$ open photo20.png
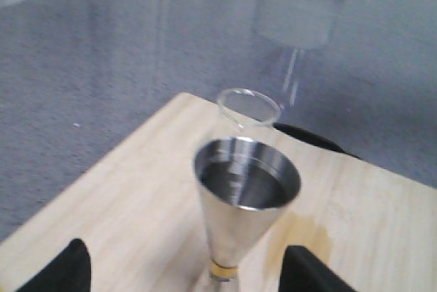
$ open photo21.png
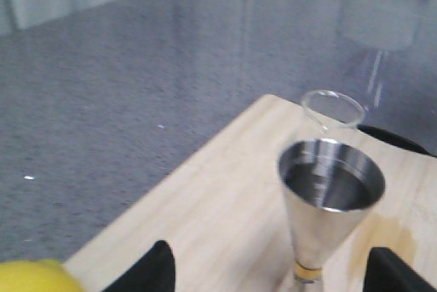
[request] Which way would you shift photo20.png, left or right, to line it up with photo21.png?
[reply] right
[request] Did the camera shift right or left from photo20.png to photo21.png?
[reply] left
